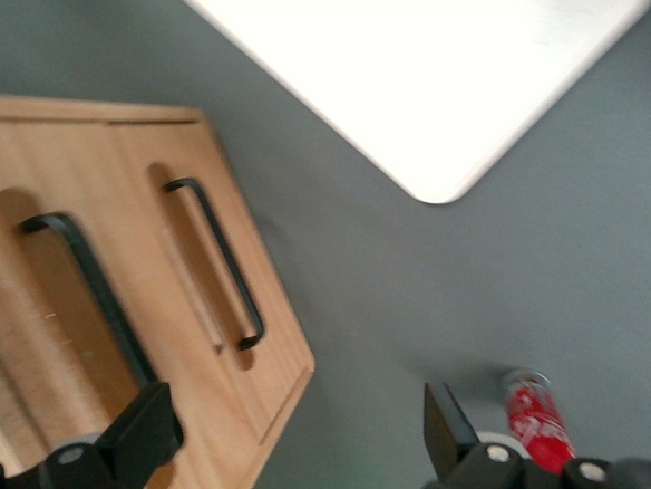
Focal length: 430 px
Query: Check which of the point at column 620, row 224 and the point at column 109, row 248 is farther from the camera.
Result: The point at column 620, row 224.
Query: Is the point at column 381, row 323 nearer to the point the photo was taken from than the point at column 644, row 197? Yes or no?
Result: No.
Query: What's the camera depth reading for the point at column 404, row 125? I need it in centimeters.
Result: About 43.9 cm.
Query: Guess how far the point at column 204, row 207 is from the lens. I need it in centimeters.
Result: About 39.9 cm.
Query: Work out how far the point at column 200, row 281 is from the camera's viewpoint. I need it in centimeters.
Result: About 38.8 cm.
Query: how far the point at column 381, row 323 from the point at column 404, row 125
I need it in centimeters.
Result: About 22.7 cm.
